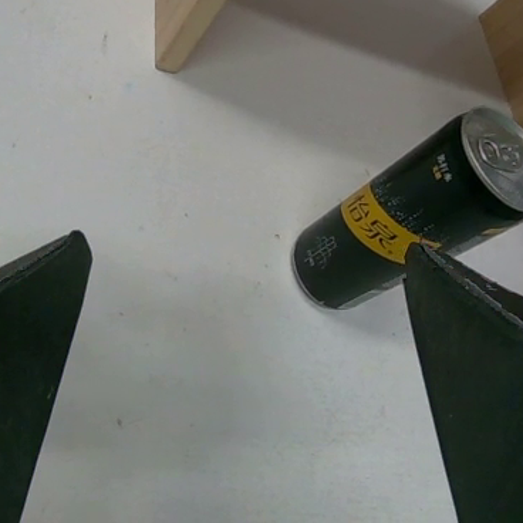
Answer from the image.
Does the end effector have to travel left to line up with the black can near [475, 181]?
no

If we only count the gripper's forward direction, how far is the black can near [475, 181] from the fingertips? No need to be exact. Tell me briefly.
The axial distance from the jaws to the black can near [475, 181] is 7 centimeters.

